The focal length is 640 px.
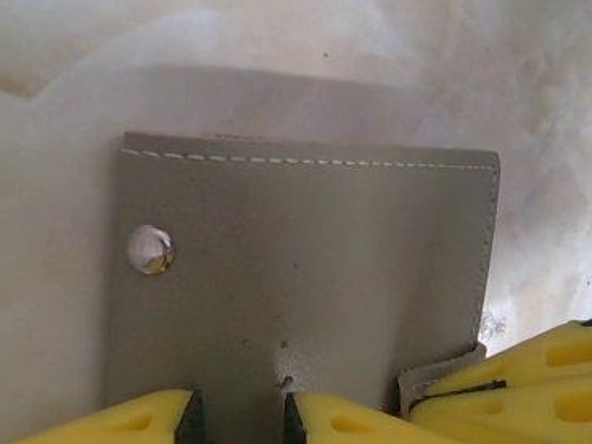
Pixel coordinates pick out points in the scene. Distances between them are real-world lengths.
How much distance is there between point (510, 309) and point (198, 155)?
0.413 feet

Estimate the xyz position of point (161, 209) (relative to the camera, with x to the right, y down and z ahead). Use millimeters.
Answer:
(-19, -2, 89)

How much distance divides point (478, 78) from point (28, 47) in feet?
0.358

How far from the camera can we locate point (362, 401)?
0.382 feet

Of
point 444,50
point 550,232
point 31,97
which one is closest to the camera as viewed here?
point 31,97

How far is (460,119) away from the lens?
151mm

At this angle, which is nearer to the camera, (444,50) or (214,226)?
(214,226)

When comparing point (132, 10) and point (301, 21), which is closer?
point (132, 10)

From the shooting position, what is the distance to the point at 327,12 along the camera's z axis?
0.115 m

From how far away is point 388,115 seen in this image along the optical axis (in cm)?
13.2

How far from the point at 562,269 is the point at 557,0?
0.081m

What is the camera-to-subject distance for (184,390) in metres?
0.094

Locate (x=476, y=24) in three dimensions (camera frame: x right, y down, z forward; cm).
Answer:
(4.2, -4.6, 15.0)

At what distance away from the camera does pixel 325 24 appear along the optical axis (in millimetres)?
115

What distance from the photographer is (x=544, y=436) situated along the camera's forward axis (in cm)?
8.9

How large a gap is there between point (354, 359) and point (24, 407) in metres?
0.055

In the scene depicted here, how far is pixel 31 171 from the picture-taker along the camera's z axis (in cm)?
8.2
